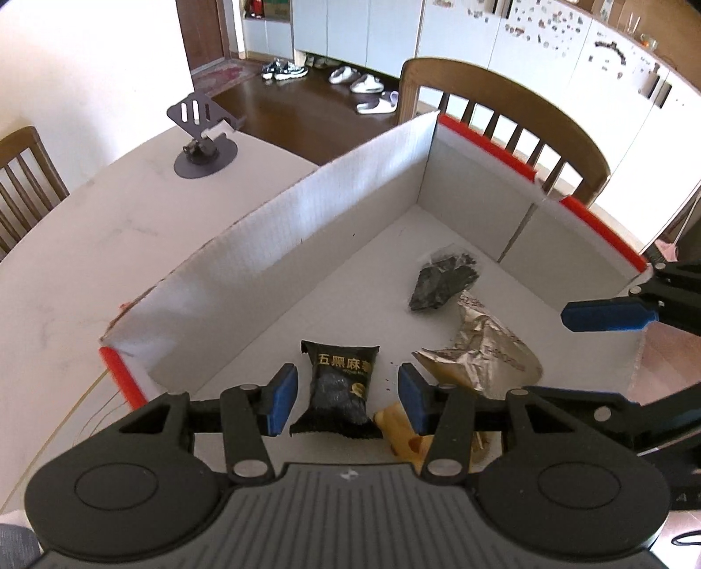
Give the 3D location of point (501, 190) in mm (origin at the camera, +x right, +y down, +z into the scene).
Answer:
(119, -75, 235)

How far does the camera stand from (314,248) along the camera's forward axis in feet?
0.748

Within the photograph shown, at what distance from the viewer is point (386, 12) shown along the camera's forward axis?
1.376 m

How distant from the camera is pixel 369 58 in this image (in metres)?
1.711

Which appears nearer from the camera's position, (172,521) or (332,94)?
(172,521)

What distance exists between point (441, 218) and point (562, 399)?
225mm

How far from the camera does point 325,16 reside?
63.33 inches

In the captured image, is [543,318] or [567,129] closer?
[543,318]

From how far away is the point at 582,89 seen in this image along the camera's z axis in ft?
3.441

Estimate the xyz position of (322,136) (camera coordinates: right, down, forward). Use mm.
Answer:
(-147, -792, 1645)

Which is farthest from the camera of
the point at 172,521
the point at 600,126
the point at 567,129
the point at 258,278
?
the point at 600,126

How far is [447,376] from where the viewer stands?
0.200 m

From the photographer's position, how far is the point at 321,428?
0.182 m

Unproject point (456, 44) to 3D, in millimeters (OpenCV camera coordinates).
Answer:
(546, -1246, 1311)

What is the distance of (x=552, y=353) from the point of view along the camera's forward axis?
243 millimetres

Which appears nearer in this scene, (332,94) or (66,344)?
(66,344)

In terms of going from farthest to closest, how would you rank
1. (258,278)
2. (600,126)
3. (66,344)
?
(600,126) > (66,344) > (258,278)

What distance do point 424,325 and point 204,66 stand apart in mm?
3036

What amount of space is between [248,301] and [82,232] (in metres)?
0.277

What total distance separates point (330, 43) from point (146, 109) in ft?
4.836

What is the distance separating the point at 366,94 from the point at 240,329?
210.7cm

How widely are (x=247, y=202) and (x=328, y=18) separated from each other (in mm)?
2082

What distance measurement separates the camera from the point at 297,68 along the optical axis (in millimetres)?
2019
